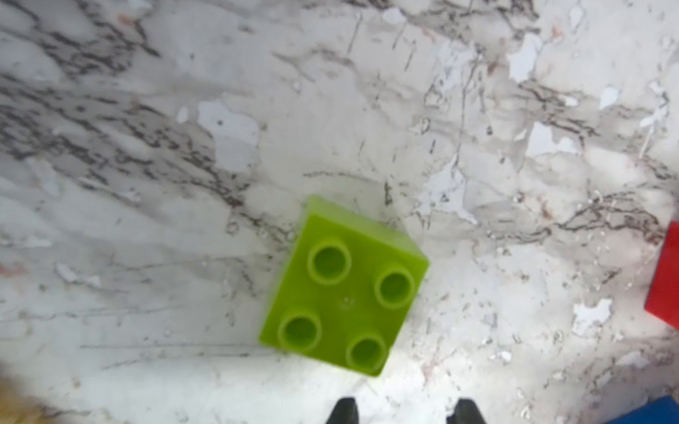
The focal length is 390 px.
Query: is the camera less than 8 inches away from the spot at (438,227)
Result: yes
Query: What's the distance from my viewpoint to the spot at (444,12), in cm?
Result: about 9.8 centimetres
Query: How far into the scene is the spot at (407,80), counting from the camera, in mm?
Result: about 101 millimetres
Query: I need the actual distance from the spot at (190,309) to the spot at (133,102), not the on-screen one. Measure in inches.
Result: about 2.0 inches
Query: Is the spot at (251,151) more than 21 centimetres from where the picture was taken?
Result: no
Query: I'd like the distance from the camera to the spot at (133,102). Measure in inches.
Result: about 3.9 inches
